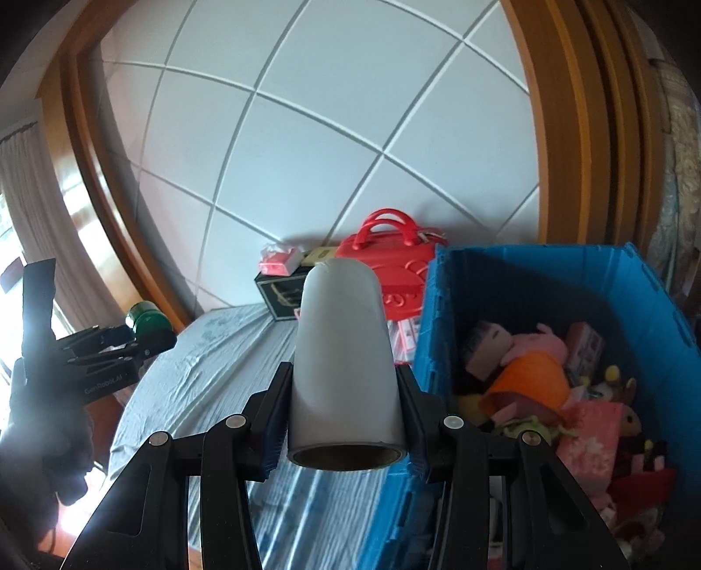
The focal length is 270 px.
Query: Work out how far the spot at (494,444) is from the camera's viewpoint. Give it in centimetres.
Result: around 6.8 centimetres
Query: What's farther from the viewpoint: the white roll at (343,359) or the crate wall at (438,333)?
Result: the crate wall
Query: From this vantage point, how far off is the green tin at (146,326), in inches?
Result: around 7.7 inches
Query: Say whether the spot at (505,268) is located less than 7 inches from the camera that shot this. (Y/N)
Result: N
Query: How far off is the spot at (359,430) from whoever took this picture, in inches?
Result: around 3.1 inches
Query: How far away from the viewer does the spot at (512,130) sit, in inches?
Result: around 20.7 inches
